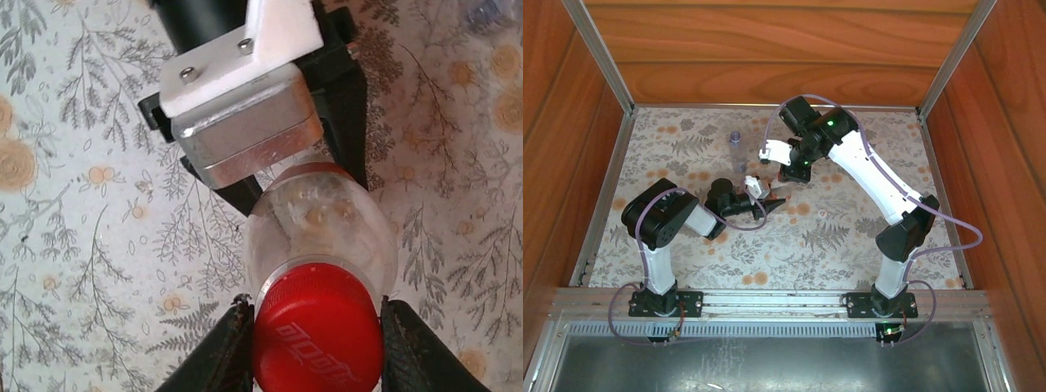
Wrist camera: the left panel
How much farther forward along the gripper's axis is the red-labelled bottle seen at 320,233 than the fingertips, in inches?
approx. 1.1 in
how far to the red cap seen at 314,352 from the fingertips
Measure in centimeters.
approx. 1.3 cm
